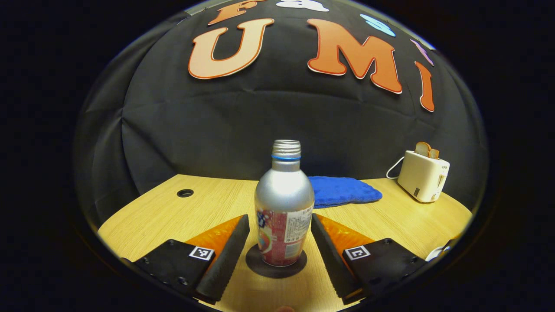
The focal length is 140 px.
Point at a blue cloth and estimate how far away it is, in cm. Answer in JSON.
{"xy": [338, 191], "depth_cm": 30.7}
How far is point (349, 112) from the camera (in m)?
0.344
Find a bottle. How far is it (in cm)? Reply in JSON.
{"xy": [284, 194], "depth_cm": 10.3}
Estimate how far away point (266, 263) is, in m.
0.136
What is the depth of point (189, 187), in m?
0.363
